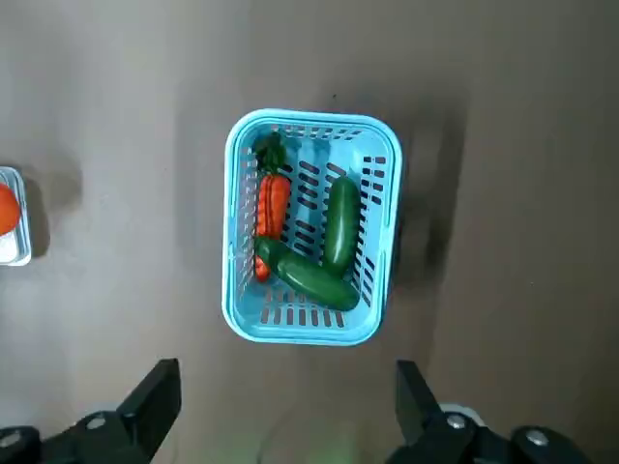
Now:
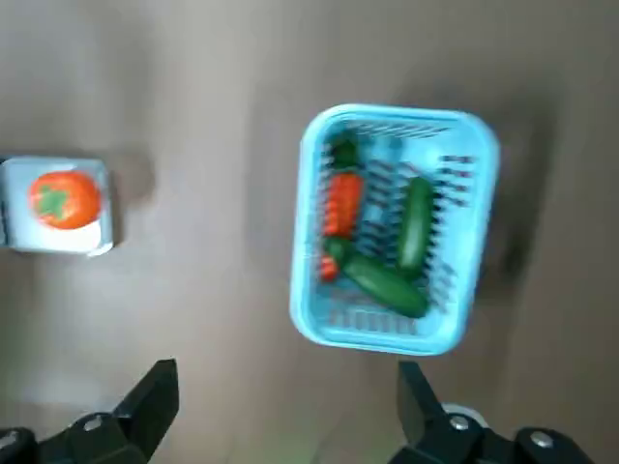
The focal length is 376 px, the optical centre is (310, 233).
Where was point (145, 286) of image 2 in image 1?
[74, 297]
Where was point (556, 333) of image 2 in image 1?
[474, 317]
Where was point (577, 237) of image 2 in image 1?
[487, 228]
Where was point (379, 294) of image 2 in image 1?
[308, 290]
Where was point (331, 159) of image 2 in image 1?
[255, 161]
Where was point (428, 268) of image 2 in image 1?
[358, 263]
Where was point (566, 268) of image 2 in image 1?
[479, 257]
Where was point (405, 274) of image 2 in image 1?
[335, 270]
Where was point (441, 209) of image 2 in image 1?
[367, 207]
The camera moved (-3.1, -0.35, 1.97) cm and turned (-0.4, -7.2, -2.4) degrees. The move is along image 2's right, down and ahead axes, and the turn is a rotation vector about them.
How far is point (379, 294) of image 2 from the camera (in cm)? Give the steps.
Match in image 1: (308, 290)
Lens distortion: small
With the camera's turn undone = (308, 290) rotated by (0.4, 7.2, 2.4) degrees = (353, 289)
Disparity in x = 353 - 379 = -26 px
Pixels from centre = 353 - 310 = 43 px
Depth = (focal length × move right - pixels from centre × move ahead) / disparity = (376 × (-3.1) - 43 × 1.97) / (-26) = (-1165.6 - 84.71) / (-26) = -1250.31 / (-26) = 48.1 cm
